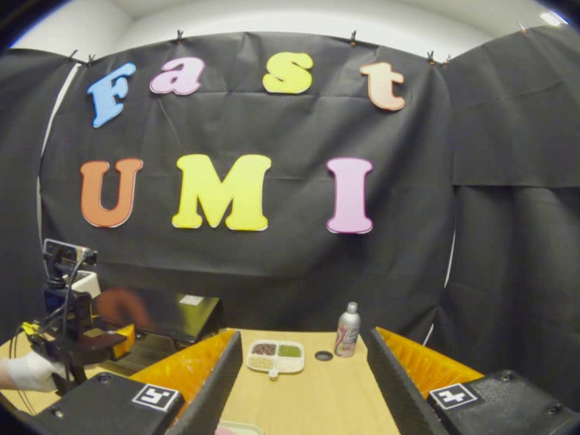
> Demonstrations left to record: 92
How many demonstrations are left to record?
92 demonstrations
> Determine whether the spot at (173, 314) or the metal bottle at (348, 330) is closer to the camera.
the spot at (173, 314)
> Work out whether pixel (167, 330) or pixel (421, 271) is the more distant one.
pixel (421, 271)
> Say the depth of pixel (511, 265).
50.5 cm
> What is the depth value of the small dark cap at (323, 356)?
59.8 cm
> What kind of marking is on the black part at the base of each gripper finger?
A black-and-white square marker
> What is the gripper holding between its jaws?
Nothing
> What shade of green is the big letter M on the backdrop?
It's yellow, not green
